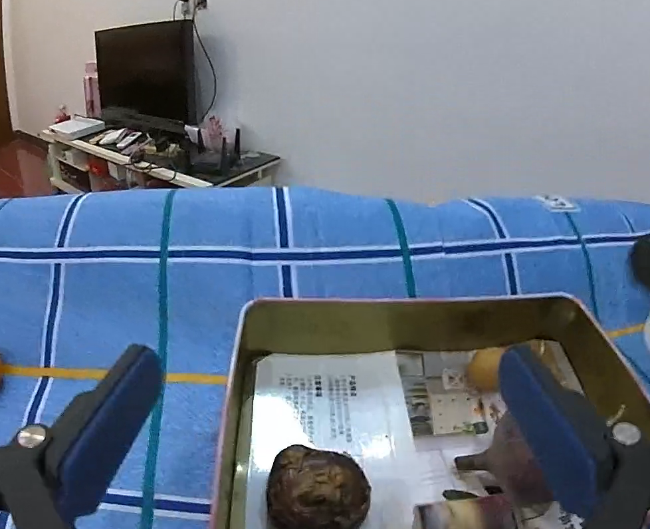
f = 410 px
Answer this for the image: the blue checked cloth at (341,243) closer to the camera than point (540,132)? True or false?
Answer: True.
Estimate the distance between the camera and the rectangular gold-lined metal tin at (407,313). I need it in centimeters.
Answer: It's 22.3 centimetres away.
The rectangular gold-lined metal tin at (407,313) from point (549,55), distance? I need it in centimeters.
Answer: The distance is about 108.6 centimetres.
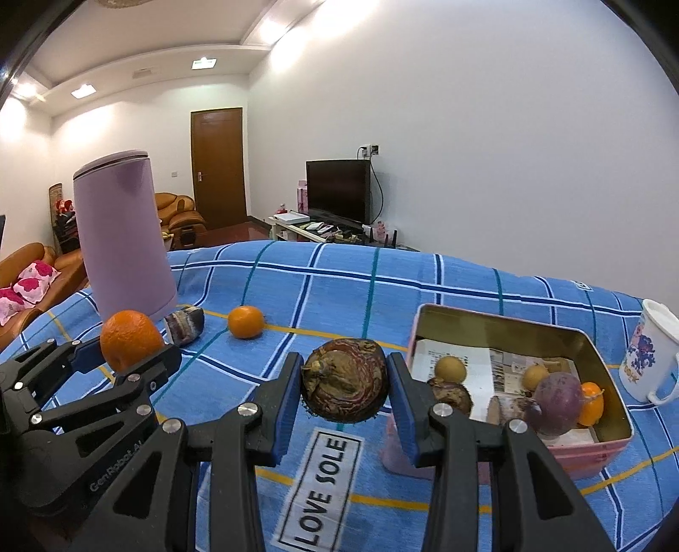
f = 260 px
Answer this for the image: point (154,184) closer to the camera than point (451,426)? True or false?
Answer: False.
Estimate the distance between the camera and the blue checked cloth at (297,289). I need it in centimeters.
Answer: It's 31.4 centimetres away.
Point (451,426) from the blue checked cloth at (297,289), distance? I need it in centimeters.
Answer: The distance is about 26.6 centimetres.
